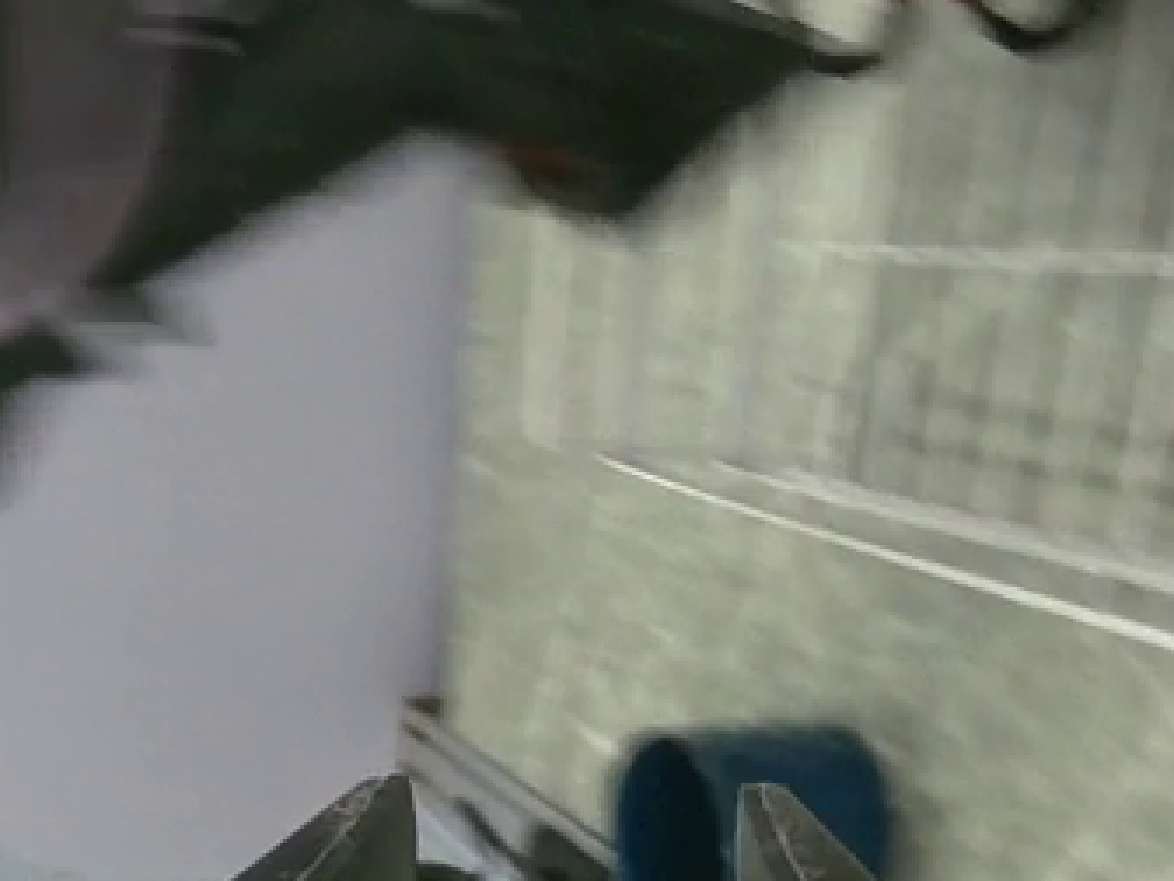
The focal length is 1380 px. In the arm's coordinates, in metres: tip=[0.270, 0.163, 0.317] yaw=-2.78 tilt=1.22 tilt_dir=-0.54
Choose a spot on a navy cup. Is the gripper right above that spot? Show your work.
Navy cup: pixel (683, 819)
Going straight down, the gripper lands: right of the image
Error right in the image ~ -0.357 m
Error up in the image ~ -0.082 m
Image right, in the arm's axes = (cos(yaw), sin(yaw)) = (cos(-2.78), sin(-2.78)) = (-0.935, -0.354)
Image up, in the arm's axes = (-sin(yaw), cos(yaw)) = (0.354, -0.935)
Move = error right * image right + error up * image up = -0.357 * (-0.935, -0.354) + (-0.082) * (0.354, -0.935) = (0.305, 0.203) m
New position = tip + move = (0.270, 0.163) + (0.305, 0.203) = (0.575, 0.366) m
Distance to move = sqrt(0.305**2 + 0.203**2) = 0.366 m
Lined up (within 0.02 m)? 0.366 >= 0.02, so no
